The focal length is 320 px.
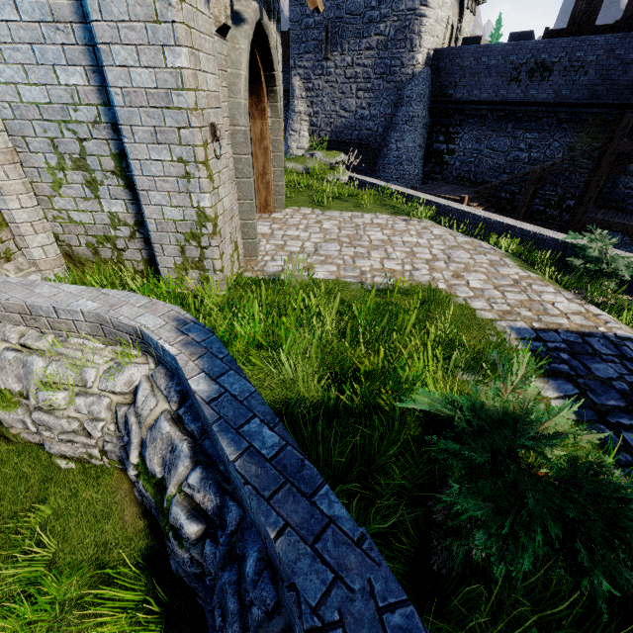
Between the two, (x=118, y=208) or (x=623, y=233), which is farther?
(x=623, y=233)

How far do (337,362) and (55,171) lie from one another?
4.65 metres

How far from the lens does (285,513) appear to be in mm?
1826

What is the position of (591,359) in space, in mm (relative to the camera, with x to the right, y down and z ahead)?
(3488, 545, 4008)

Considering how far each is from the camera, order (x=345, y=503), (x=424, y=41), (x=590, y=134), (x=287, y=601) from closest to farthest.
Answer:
(x=287, y=601) < (x=345, y=503) < (x=590, y=134) < (x=424, y=41)

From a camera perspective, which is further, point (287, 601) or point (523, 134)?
point (523, 134)

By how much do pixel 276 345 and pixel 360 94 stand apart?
912 inches

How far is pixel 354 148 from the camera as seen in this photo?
22625 millimetres

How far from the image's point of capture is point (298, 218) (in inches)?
336

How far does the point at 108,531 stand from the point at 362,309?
13.5 feet

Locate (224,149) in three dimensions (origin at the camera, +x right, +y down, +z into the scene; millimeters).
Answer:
(-1354, -2439, 4633)

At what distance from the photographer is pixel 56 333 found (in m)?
3.82

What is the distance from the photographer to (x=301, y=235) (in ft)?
24.3

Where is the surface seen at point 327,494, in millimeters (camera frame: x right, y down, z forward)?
(69, 1080, 1925)

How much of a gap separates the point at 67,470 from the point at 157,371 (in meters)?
2.00

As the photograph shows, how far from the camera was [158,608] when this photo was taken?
120 inches

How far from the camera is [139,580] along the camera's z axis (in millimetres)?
3338

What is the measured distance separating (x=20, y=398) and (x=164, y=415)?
2.09m

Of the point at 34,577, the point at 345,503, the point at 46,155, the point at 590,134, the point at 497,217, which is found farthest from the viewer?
the point at 590,134

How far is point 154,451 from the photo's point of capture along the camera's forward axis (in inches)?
112

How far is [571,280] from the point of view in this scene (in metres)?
5.67

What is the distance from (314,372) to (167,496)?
1.79 m

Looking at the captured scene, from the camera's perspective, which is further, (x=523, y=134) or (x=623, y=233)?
(x=523, y=134)
